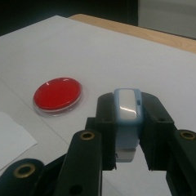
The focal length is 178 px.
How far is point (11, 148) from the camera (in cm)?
22.9
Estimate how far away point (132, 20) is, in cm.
162.7
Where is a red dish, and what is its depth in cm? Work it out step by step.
Location: (58, 94)
Opposite edges: (34, 104), (80, 86)
Span in the image = √((80 − 34)² + (104 − 86)²) = 49 px
True span ≈ 7.6 cm
Depth = focal length × true span ÷ span in the image = 178 × 7.6 ÷ 49 = 27.6 cm
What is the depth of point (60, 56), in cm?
40.1
